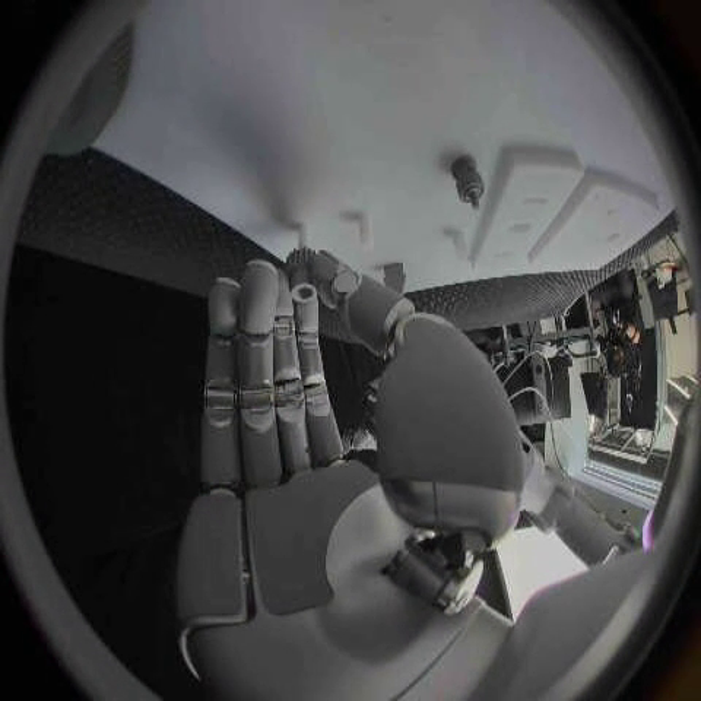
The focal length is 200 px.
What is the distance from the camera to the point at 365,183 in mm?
92

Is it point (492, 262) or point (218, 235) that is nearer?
point (218, 235)

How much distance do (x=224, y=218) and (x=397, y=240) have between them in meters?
0.126

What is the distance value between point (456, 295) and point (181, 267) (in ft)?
1.148

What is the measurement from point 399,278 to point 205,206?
0.160 metres

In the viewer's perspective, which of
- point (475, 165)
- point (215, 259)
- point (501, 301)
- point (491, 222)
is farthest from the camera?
point (501, 301)

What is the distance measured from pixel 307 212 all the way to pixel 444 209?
89mm

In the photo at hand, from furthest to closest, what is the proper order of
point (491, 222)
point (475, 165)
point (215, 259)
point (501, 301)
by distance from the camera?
point (501, 301) → point (215, 259) → point (491, 222) → point (475, 165)

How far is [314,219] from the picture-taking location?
4.60 inches

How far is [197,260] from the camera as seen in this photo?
5.31 inches

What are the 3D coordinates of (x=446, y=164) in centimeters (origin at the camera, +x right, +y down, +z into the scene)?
(5.2, -7.7, 7.6)

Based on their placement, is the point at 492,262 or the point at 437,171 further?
the point at 492,262

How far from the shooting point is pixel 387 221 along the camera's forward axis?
122mm

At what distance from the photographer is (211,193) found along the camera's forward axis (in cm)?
8.0

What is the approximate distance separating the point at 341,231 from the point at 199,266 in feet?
0.427

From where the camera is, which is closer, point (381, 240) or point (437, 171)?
point (437, 171)

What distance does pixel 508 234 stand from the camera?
11.3 centimetres

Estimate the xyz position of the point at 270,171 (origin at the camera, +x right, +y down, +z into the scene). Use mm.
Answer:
(-37, -71, 78)

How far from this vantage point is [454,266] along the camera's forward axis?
0.592 feet

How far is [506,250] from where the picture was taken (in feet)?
0.447

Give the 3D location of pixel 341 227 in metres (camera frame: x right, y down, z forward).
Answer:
(-0.003, -0.069, 0.126)

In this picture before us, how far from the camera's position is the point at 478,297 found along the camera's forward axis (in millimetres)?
274
